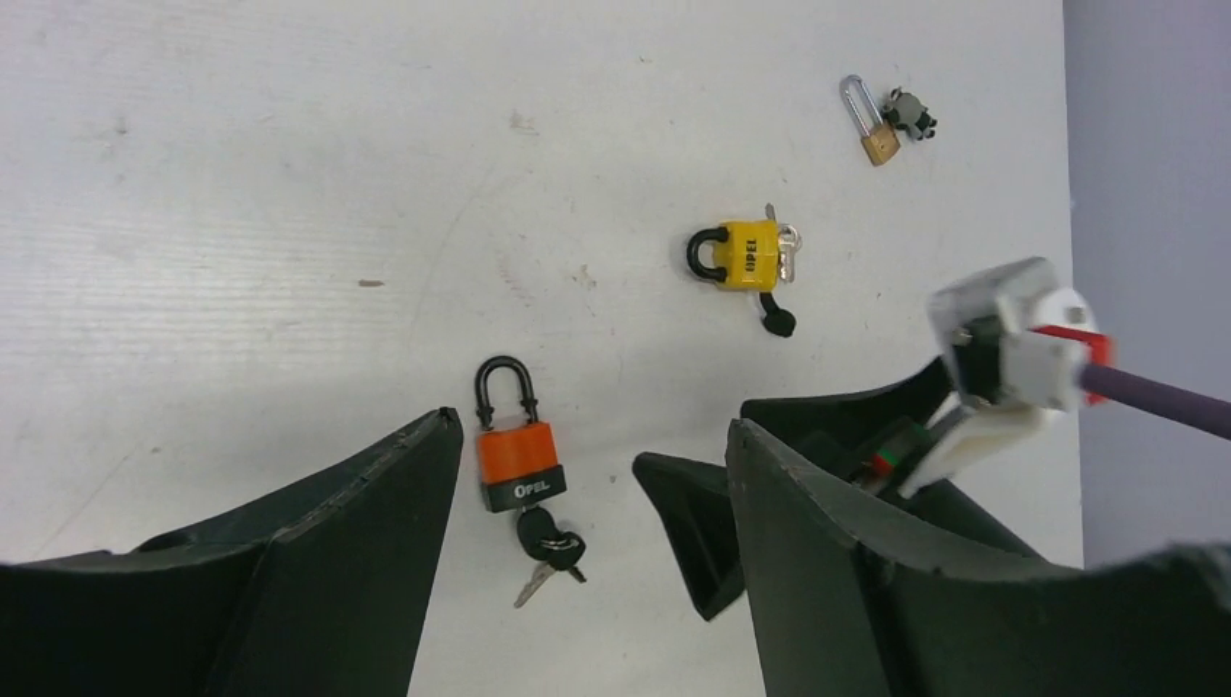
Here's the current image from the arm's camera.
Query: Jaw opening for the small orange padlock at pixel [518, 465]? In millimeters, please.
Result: 39 millimeters
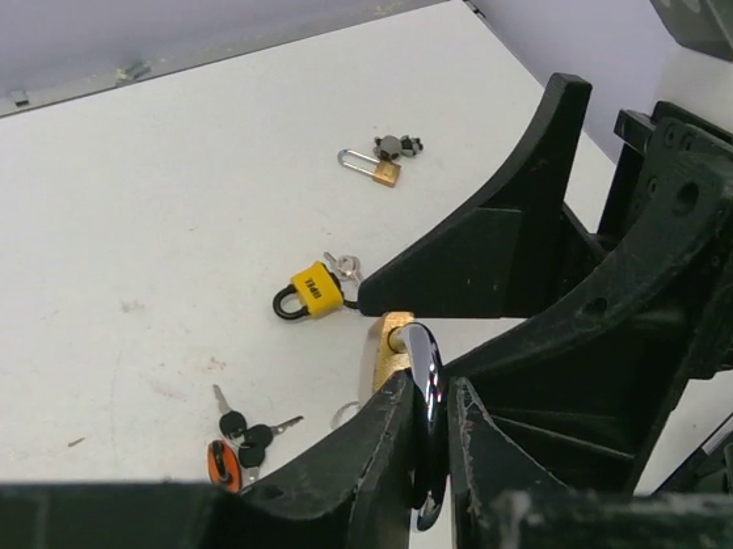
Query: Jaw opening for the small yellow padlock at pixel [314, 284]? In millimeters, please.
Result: 46 millimeters
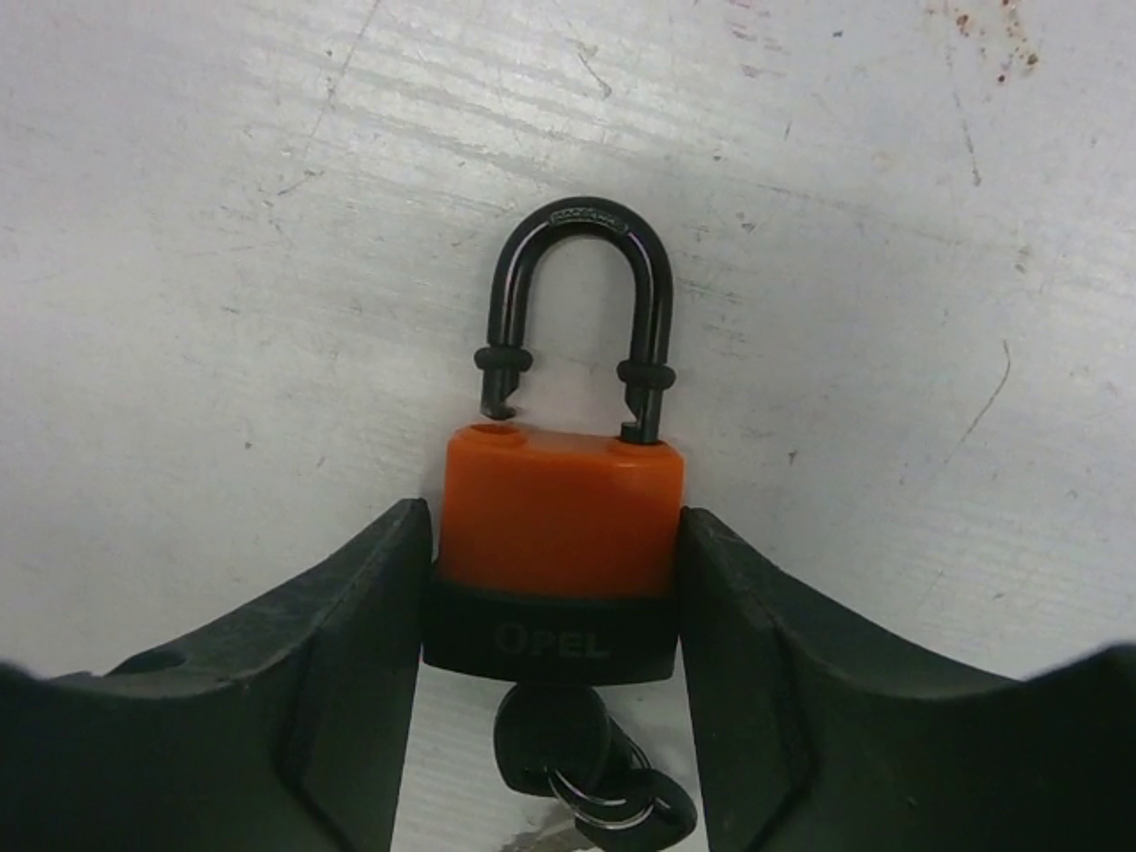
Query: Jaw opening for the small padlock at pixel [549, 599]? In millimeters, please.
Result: 38 millimeters
